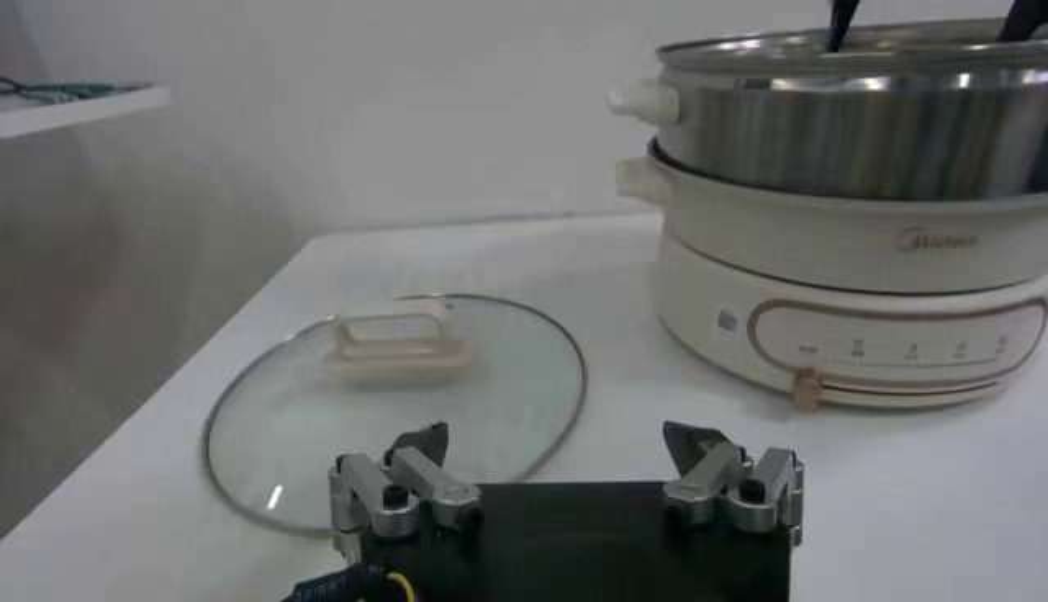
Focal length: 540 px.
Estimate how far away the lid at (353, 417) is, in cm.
38.6
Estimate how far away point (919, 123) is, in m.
0.261
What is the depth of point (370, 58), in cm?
65.7
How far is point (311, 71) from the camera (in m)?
0.666
